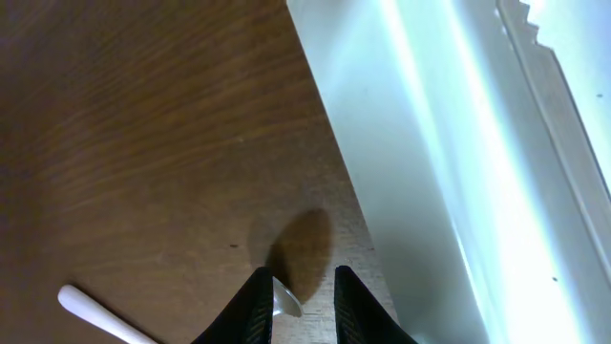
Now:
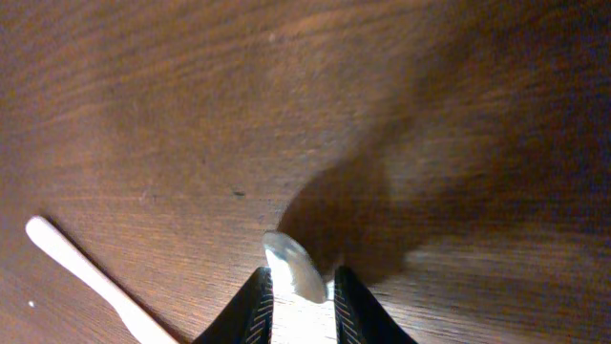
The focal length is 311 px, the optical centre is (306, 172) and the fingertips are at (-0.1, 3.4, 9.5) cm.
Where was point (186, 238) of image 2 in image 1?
[198, 285]
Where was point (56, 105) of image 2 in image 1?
[80, 194]
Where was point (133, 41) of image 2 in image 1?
[141, 145]
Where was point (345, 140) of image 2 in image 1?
[300, 202]
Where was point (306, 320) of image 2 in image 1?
[296, 333]
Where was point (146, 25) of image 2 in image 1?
[151, 134]
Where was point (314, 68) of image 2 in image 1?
[271, 158]
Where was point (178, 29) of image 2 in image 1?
[174, 136]
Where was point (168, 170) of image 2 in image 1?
[178, 235]
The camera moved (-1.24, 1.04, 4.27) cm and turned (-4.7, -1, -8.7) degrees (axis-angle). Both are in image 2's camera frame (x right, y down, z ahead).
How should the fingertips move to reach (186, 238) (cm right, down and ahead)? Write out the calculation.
Match in image 1: (198, 285)
Lens distortion: small
Without the rotation = (198, 285) rotated by (4.7, 1, 8.7) degrees = (193, 240)
Disparity in x = 193 - 186 = 7 px, too small to triangulate
Estimated depth ≈ 13.5 cm
Right of the camera = (x - centre x) × depth / focal length = (186 - 306) × 13.5 / 311 = -5.2 cm
Down from the camera = (y - centre y) × depth / focal length = (238 - 172) × 13.5 / 311 = 2.9 cm
Offset = (right, down, depth) - fingertips = (-5.2, 2.9, 13.5) - (-0.1, 3.4, 9.5) = (-5.1, -0.5, 4.0) cm
If I closed now, would that point be between the fingertips? no
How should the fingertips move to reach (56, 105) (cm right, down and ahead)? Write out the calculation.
Match in image 1: (80, 194)
Lens distortion: small
Without the rotation = (80, 194) rotated by (4.7, 1, 8.7) degrees = (89, 135)
Disparity in x = 89 - 56 = 33 px
Pixels from centre = 89 - 306 = -217 px
Depth = (focal length × move right - pixels from centre × move ahead) / disparity = (311 × (-1.24) - (-217) × 4.27) / 33 = (-385.64 - (-926.59)) / 33 = 540.95 / 33 = 16.4 cm
Right of the camera = (x - centre x) × depth / focal length = (56 - 306) × 16.4 / 311 = -13.2 cm
Down from the camera = (y - centre y) × depth / focal length = (105 - 172) × 16.4 / 311 = -3.5 cm
Offset = (right, down, depth) - fingertips = (-13.2, -3.5, 16.4) - (-0.1, 3.4, 9.5) = (-13.1, -6.9, 6.9) cm
If I closed now, would that point be between the fingertips? no
